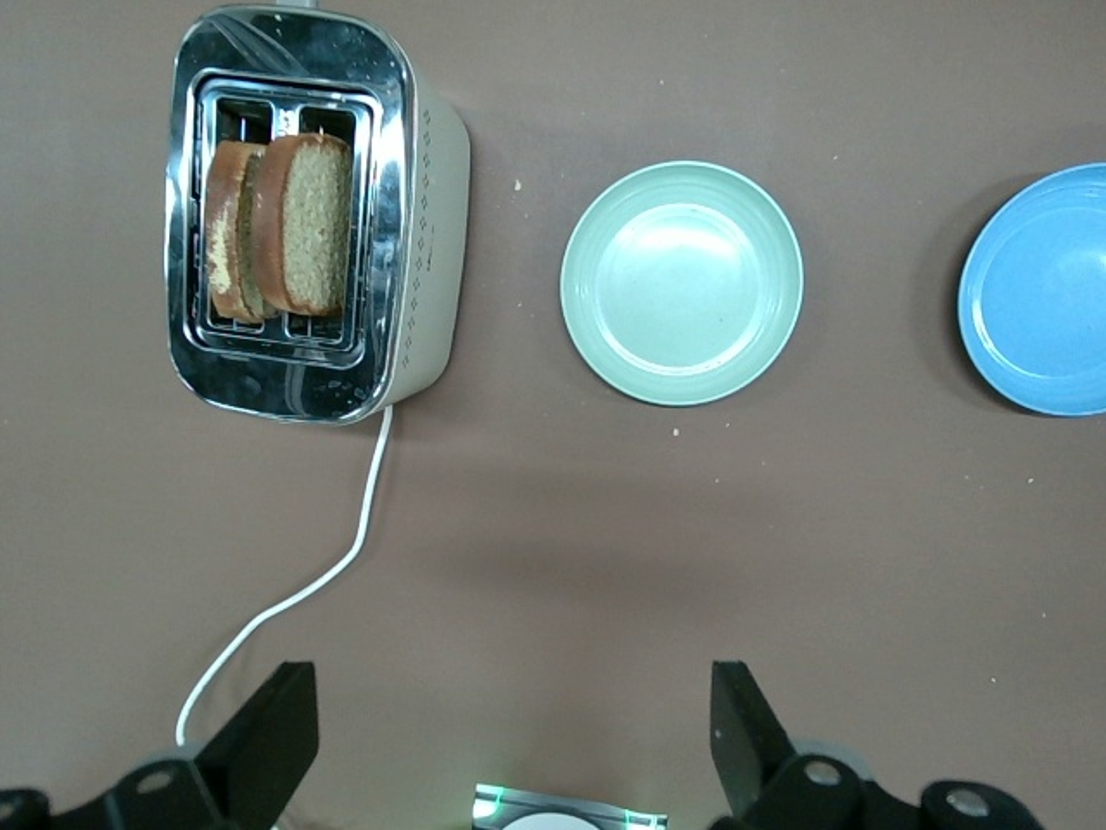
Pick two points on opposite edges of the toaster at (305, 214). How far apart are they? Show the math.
Actual size ≈ 20.9 cm
Opposite edges: (166, 207), (464, 222)
Size in pixels = sqrt((464 - 166)^2 + (222 - 207)^2) = 298 px
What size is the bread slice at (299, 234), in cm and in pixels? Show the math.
Actual size ≈ 10.3 cm
Opposite edges: (295, 312), (306, 133)
Size in pixels = sqrt((306 - 295)^2 + (312 - 133)^2) = 179 px
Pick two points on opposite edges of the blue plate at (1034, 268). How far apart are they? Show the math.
Actual size ≈ 17.7 cm
Opposite edges: (1031, 187), (1031, 408)
Size in pixels = 408 - 187 = 221 px
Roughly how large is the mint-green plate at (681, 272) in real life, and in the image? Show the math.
Actual size ≈ 19.8 cm
Opposite edges: (594, 370), (768, 196)
Size in pixels = sqrt((768 - 594)^2 + (370 - 196)^2) = 246 px
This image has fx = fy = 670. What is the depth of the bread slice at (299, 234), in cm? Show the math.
Depth = focal length * actual size / size in pixels = 670 * 10.3 / 179 = 38.6 cm
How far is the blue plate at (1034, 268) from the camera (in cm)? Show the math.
Depth = focal length * actual size / size in pixels = 670 * 17.7 / 221 = 53.7 cm
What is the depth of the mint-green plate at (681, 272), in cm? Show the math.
Depth = focal length * actual size / size in pixels = 670 * 19.8 / 246 = 53.9 cm
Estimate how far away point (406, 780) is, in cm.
68.8
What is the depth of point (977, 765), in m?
0.64
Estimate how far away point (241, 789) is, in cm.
11.5
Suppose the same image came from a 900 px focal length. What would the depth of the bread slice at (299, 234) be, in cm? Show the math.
Depth = focal length * actual size / size in pixels = 900 * 10.3 / 179 = 51.8 cm
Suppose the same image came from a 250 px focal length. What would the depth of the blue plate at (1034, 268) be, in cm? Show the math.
Depth = focal length * actual size / size in pixels = 250 * 17.7 / 221 = 20.0 cm
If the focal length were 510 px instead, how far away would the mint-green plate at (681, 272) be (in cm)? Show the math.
Depth = focal length * actual size / size in pixels = 510 * 19.8 / 246 = 41.0 cm
